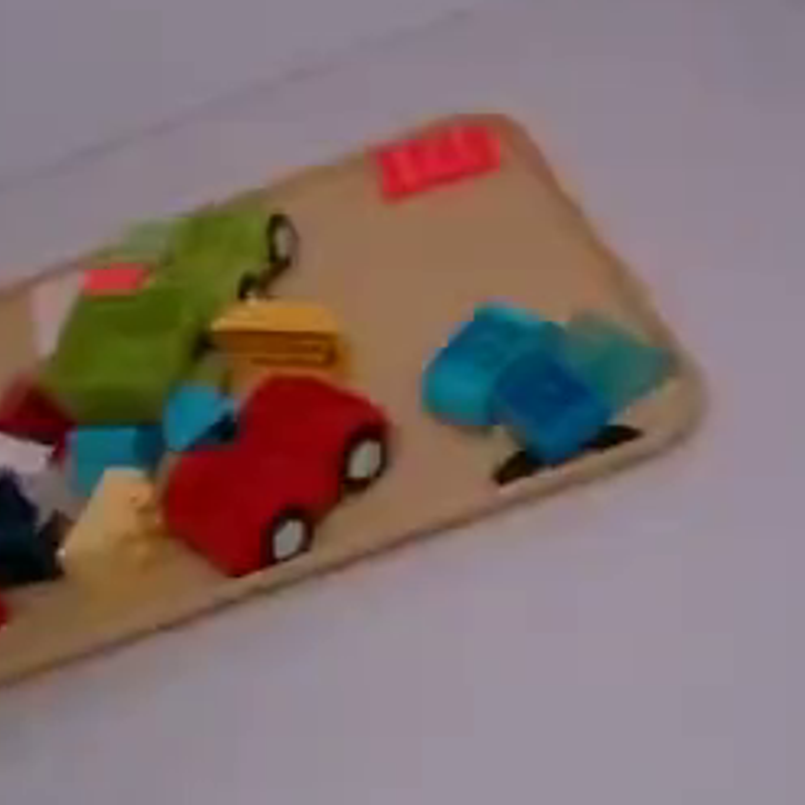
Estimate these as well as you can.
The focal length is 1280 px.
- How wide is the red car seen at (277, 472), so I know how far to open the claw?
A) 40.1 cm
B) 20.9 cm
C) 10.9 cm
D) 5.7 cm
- D) 5.7 cm
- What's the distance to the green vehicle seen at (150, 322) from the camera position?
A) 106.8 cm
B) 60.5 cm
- B) 60.5 cm
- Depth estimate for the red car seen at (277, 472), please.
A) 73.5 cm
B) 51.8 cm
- B) 51.8 cm
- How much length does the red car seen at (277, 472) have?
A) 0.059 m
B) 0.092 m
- B) 0.092 m
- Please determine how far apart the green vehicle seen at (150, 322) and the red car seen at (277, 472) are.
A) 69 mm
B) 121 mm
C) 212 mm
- B) 121 mm
